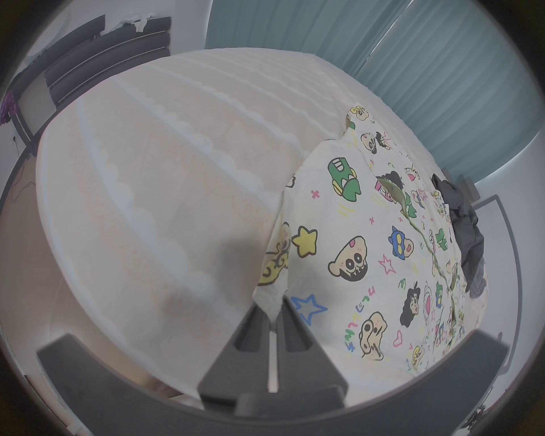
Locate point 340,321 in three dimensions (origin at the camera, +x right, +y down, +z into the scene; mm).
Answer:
(54, 82, 96)

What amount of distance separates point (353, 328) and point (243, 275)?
0.341 feet

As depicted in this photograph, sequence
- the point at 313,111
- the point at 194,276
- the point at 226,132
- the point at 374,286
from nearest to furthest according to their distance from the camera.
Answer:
the point at 194,276 < the point at 374,286 < the point at 226,132 < the point at 313,111

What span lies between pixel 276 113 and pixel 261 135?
59 mm

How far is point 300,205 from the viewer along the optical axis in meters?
0.11

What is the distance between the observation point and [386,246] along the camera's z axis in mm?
132

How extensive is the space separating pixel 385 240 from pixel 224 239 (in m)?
0.16

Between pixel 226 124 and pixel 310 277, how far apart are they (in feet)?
0.54

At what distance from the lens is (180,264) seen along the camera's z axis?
0.08 meters

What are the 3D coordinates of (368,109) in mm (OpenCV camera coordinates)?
(322, -365, 369)

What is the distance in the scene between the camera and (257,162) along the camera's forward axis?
0.418 feet

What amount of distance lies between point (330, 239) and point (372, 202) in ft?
0.28

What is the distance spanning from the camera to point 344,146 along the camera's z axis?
0.16 m

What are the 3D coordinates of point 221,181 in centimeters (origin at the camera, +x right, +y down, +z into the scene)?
(-4.0, -2.8, 10.9)

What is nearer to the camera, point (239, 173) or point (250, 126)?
point (239, 173)

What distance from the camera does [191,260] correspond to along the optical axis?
84 mm

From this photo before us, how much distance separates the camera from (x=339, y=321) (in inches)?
3.76

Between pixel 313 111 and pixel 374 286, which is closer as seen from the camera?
pixel 374 286

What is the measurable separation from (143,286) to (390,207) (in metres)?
0.25

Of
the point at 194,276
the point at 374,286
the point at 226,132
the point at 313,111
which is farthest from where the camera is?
the point at 313,111

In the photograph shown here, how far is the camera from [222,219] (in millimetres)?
100

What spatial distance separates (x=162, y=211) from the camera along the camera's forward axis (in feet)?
0.29
